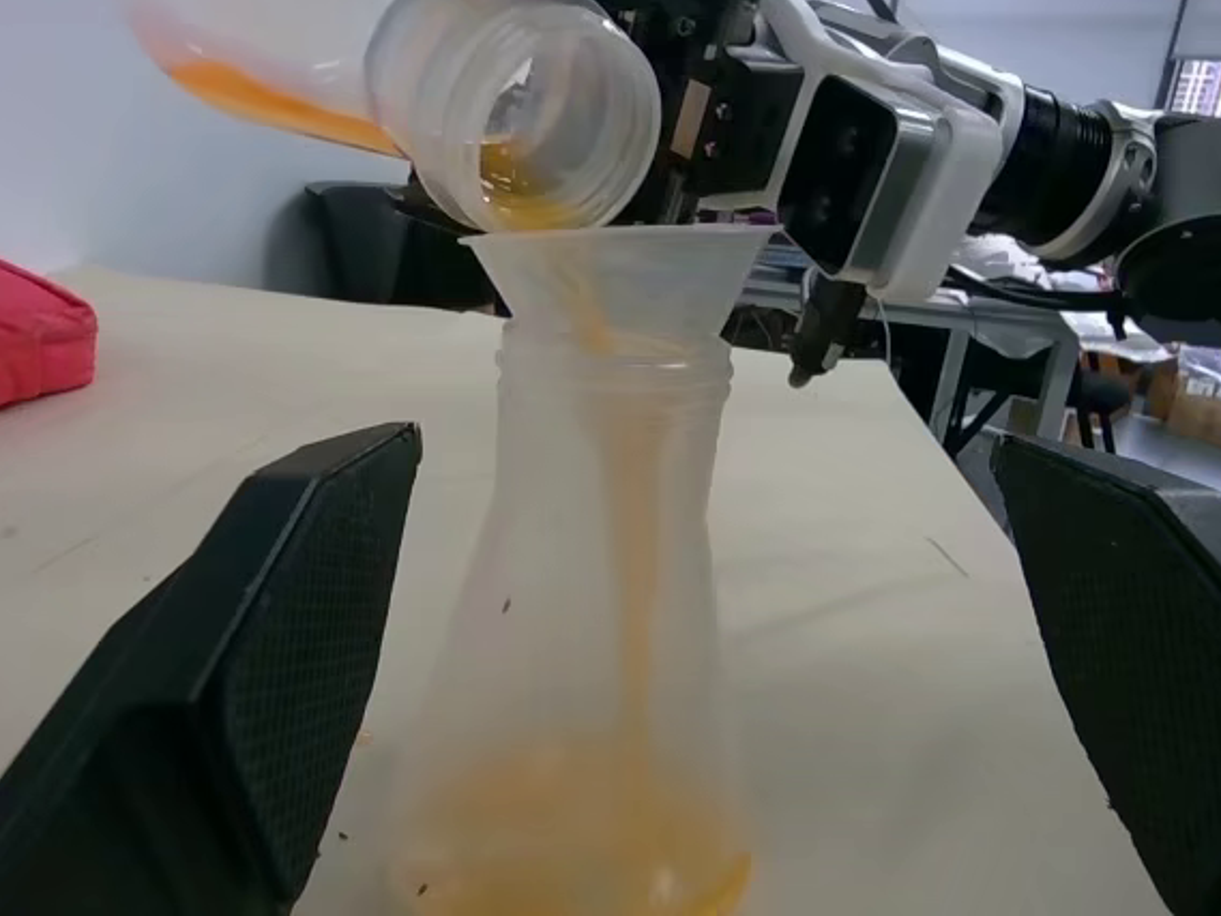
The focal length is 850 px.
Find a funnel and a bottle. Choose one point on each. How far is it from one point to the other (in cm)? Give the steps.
Funnel: at (621, 288), depth ≈ 13.1 cm
Bottle: at (473, 101), depth ≈ 14.0 cm
Gap across the image ≈ 4.1 cm
Depth gap = 14.0 - 13.1 = 0.9 cm
Straight-line distance = √(gap across the image² + depth gap²) = √(4.1² + 0.9²) = 4.2 cm
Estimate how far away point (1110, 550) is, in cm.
7.6
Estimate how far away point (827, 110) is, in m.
0.18
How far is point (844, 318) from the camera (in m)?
0.22
